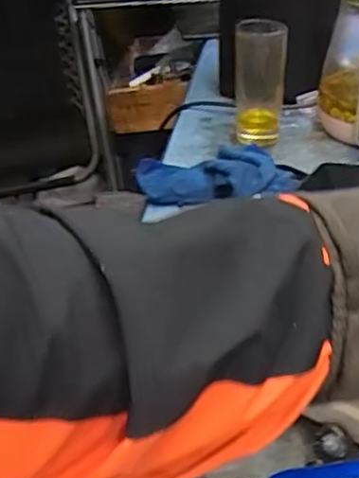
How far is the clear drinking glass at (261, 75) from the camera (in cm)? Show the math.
Endpoints: (261, 19), (261, 146)
True size ≈ 17.1 cm
Size in the image = 146 - 19 = 127 px
Focal length ≈ 650 px
Depth = focal length * true size / size in the image = 650 * 17.1 / 127 = 87.5 cm
